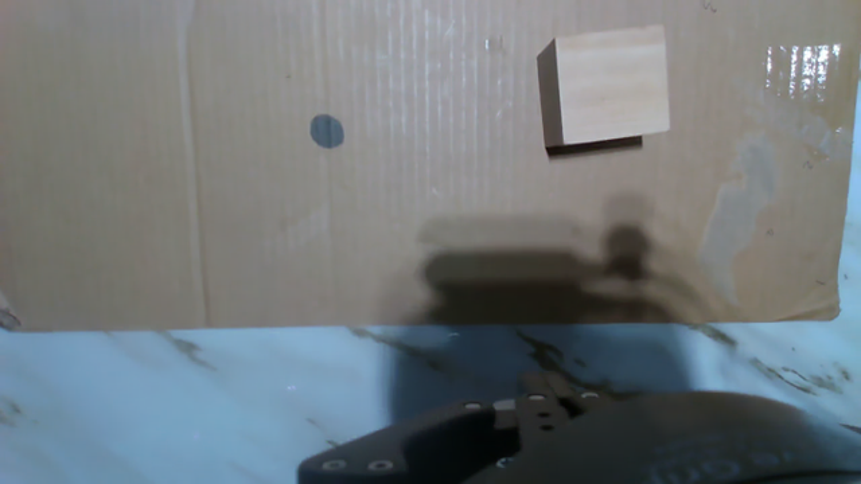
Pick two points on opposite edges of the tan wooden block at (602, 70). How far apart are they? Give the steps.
True span: about 5.9 cm
Edges: (598, 32), (610, 139)
Apparent span = sqrt((610 - 598)^2 + (139 - 32)^2) = 108 px
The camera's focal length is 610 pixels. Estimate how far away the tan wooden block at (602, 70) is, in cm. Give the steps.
Depth = focal length * true span / apparent span = 610 * 5.9 / 108 = 33.3 cm
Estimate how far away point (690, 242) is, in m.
0.416
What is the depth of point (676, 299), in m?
0.422
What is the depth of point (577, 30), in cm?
39.5
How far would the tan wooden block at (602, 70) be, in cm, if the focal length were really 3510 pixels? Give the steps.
Depth = focal length * true span / apparent span = 3510 * 5.9 / 108 = 191.8 cm
